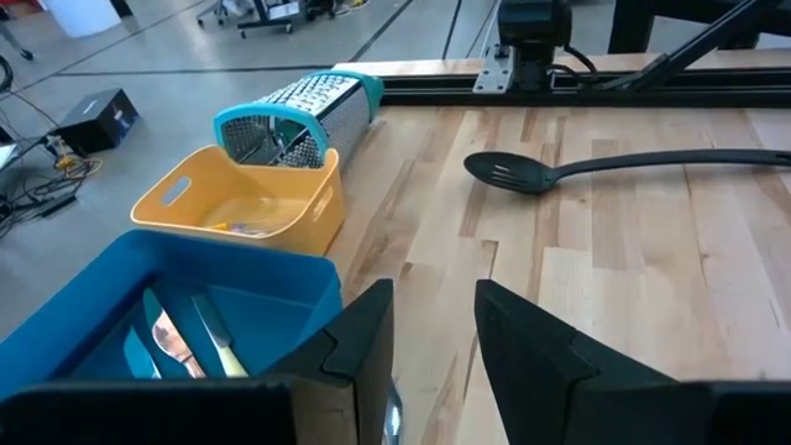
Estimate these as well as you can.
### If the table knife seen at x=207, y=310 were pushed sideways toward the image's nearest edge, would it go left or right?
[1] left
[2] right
[1]

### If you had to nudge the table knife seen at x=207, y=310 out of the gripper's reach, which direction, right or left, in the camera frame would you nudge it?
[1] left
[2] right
[1]

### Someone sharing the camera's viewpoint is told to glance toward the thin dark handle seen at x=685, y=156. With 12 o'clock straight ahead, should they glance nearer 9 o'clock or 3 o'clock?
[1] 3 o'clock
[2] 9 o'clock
[1]

